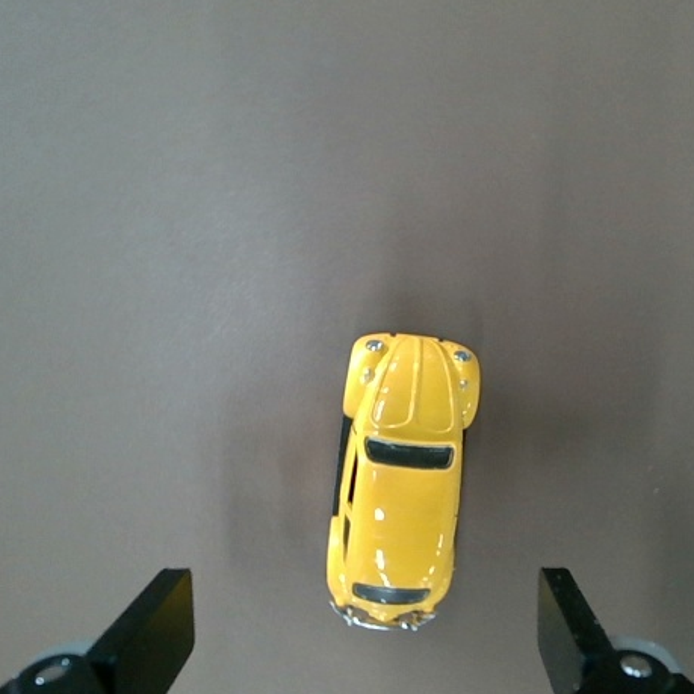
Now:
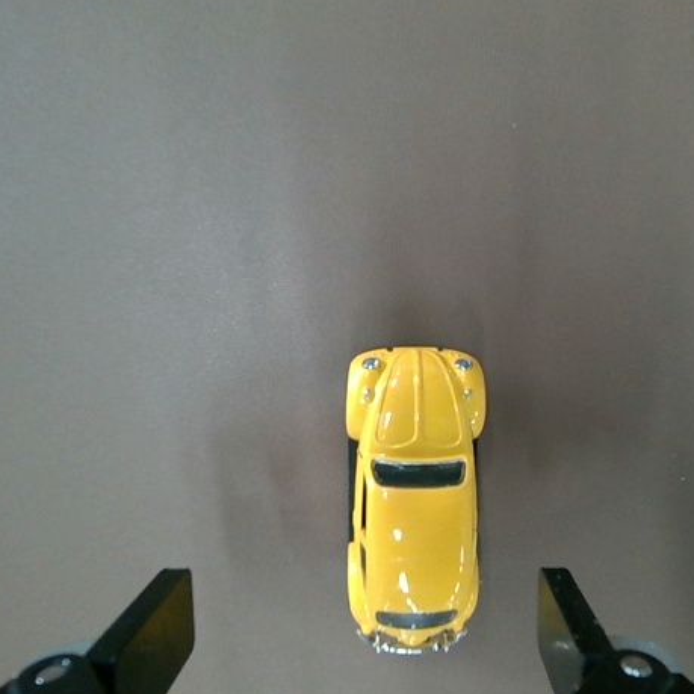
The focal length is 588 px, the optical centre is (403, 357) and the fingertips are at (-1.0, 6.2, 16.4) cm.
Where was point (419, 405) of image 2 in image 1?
[416, 390]
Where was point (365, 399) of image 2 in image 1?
[364, 379]
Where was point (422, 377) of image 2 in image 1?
[421, 363]
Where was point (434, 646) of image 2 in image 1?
[403, 624]
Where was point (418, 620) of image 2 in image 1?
[389, 595]
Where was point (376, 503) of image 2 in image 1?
[364, 479]
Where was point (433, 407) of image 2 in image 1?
[429, 393]
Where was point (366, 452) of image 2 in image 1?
[360, 429]
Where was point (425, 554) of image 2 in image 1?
[405, 533]
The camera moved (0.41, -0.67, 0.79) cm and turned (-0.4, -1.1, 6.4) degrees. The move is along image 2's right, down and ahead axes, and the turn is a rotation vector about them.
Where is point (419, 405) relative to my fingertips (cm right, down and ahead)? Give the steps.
In image 1: (416, 390)
Lens distortion: small
Without the rotation = (416, 390) rotated by (0.4, 1.1, -6.4) degrees = (431, 384)
Disparity in y = 384 - 405 = -21 px
Pixels from centre = 384 - 357 = 27 px
Depth = (focal length * move down - pixels from centre * move ahead) / disparity = (588 * (-0.67) - 27 * 0.79) / (-21) = (-393.96 - 21.33) / (-21) = -415.29 / (-21) = 19.8 cm
Right of the camera = (x - centre x) * depth / focal length = (419 - 403) * 19.8 / 588 = 0.5 cm
Down from the camera = (y - centre y) * depth / focal length = (405 - 357) * 19.8 / 588 = 1.6 cm
Offset = (right, down, depth) - fingertips = (0.5, 1.6, 19.8) - (-1.0, 6.2, 16.4) = (1.5, -4.6, 3.4) cm
If I closed now, would that point be between the fingertips? no
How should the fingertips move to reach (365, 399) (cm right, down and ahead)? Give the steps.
In image 1: (364, 379)
Lens distortion: small
Without the rotation = (364, 379) rotated by (0.4, 1.1, -6.4) degrees = (378, 378)
Disparity in y = 378 - 399 = -21 px
Pixels from centre = 378 - 357 = 21 px
Depth = (focal length * move down - pixels from centre * move ahead) / disparity = (588 * (-0.67) - 21 * 0.79) / (-21) = (-393.96 - 16.59) / (-21) = -410.55 / (-21) = 19.6 cm
Right of the camera = (x - centre x) * depth / focal length = (365 - 403) * 19.6 / 588 = -1.3 cm
Down from the camera = (y - centre y) * depth / focal length = (399 - 357) * 19.6 / 588 = 1.4 cm
Offset = (right, down, depth) - fingertips = (-1.3, 1.4, 19.6) - (-1.0, 6.2, 16.4) = (-0.3, -4.8, 3.2) cm
If I closed now, would that point be between the fingertips? no
